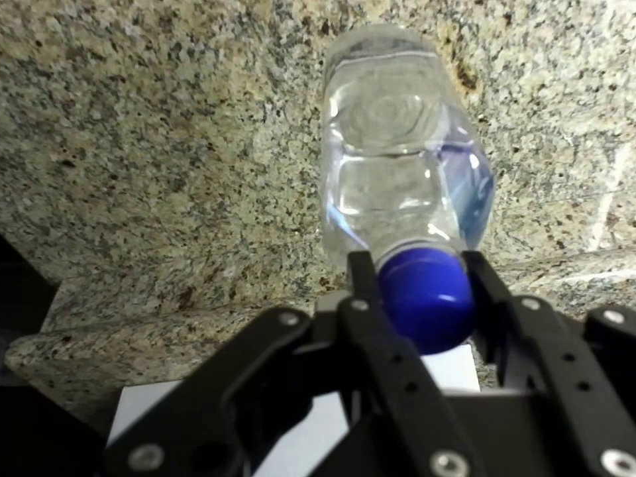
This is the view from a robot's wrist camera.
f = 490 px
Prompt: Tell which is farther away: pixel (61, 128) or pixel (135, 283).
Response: pixel (135, 283)

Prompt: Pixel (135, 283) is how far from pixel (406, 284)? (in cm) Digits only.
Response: 48.9

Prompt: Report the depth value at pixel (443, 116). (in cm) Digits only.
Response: 18.2

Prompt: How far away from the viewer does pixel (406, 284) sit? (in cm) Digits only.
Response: 14.4

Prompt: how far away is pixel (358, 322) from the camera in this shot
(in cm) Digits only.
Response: 12.0

